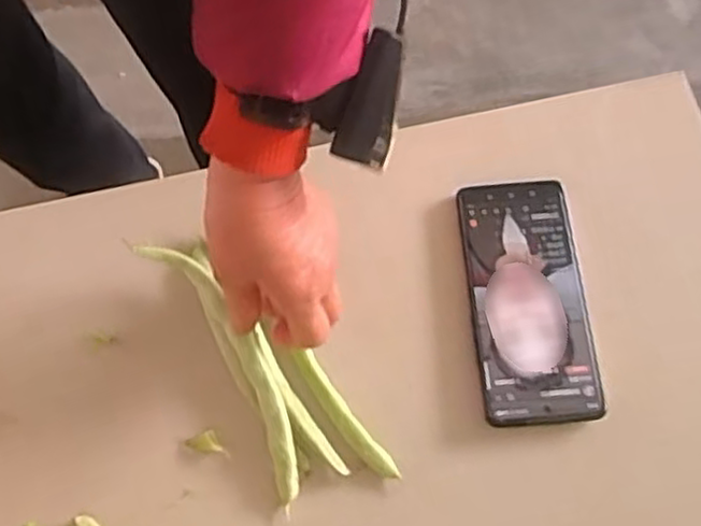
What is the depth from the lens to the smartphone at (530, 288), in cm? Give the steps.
Opposite edges: (513, 183), (547, 425)
Actual size across the line of sight ≈ 16.4 cm
Size in the image = √((547 - 513)² + (425 - 183)²) = 244 px
Focal length ≈ 760 px
Depth = focal length × actual size / size in the image = 760 × 16.4 / 244 = 51.1 cm
